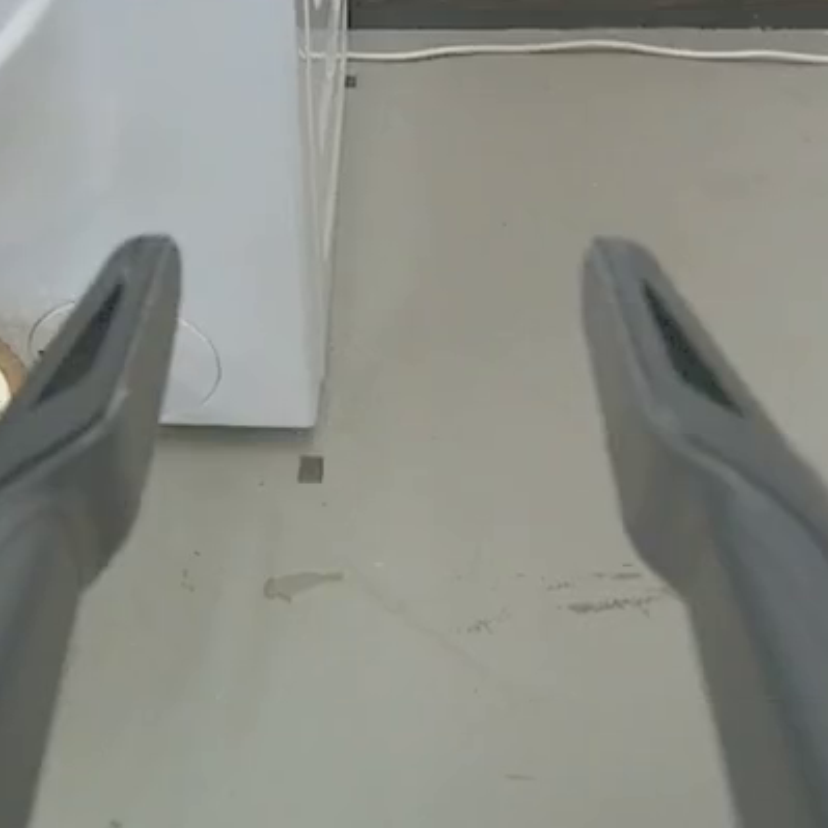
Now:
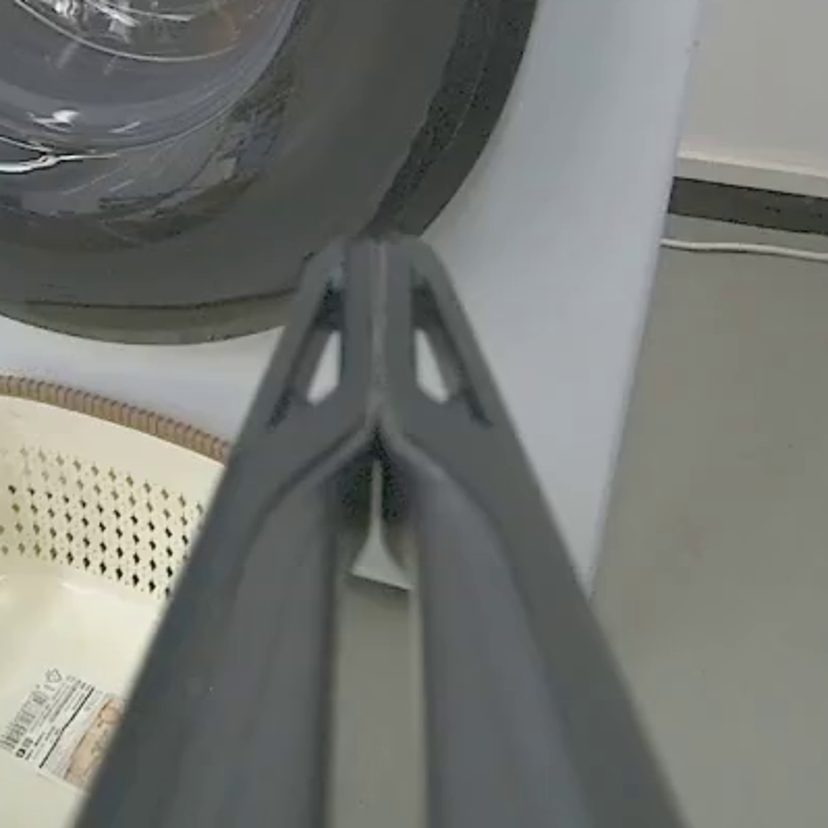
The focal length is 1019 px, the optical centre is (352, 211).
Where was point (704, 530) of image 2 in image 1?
[430, 314]
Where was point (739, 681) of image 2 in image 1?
[470, 442]
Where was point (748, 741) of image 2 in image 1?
[480, 492]
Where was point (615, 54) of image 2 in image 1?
out of view
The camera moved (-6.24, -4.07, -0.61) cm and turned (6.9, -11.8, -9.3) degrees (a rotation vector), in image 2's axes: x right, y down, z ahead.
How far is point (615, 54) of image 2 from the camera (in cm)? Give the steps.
Match in image 1: out of view, so can't triangulate
Estimated depth: about 41.8 cm
